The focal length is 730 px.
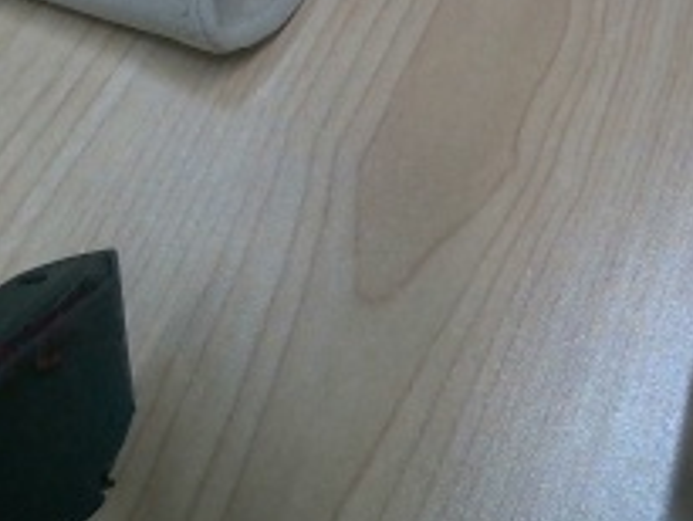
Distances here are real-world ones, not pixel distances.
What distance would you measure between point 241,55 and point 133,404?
0.061 meters

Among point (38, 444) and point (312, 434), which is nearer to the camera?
point (38, 444)

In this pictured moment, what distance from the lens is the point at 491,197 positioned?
0.111 metres

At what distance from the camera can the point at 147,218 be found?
11.1 cm

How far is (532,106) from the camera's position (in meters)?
0.119

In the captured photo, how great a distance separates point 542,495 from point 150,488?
49 mm

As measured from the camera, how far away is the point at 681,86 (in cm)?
12.0

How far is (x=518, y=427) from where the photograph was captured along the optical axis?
0.095m

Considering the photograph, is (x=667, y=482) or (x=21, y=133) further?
(x=21, y=133)

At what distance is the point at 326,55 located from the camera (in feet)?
0.408

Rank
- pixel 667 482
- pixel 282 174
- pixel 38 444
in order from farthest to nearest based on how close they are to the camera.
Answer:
pixel 282 174 → pixel 667 482 → pixel 38 444

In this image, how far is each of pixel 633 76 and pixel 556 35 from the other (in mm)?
15

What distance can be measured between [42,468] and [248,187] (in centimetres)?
5.5

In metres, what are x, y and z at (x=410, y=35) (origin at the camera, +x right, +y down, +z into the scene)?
(0.011, -0.039, 0.126)

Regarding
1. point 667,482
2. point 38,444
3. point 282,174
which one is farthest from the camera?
point 282,174

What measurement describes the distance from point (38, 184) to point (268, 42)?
44 mm

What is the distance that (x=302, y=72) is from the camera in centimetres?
12.3

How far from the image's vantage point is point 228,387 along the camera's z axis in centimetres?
9.9

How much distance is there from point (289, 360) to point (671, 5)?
0.306 feet

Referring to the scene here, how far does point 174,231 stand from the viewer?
0.109 metres

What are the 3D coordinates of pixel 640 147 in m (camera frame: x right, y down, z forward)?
(0.047, -0.018, 0.114)

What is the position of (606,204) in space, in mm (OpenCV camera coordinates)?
(40, -9, 110)

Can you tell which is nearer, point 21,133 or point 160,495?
point 160,495
